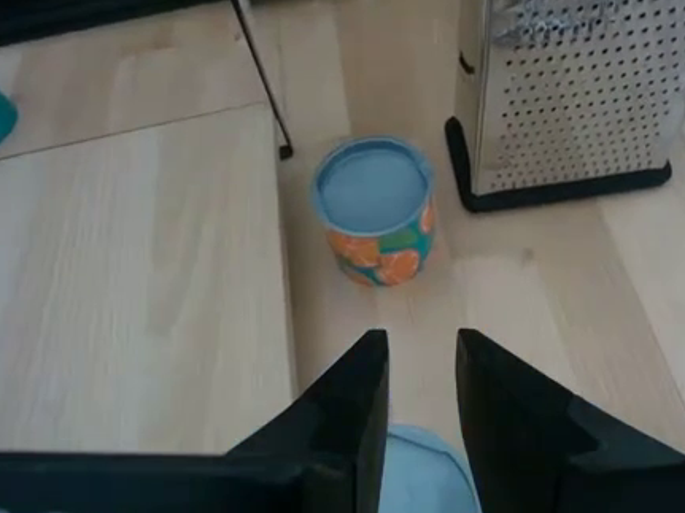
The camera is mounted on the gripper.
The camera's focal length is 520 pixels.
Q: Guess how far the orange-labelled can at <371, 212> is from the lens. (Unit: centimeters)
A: roughly 26.5 cm
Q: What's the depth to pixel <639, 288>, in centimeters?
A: roughly 27.1 cm
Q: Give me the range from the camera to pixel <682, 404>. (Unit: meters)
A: roughly 0.238 m
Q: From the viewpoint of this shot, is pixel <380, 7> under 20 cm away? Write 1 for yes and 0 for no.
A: 0
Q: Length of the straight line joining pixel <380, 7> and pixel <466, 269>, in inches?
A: roughly 10.2 in
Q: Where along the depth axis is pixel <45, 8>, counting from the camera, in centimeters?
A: roughly 48.1 cm
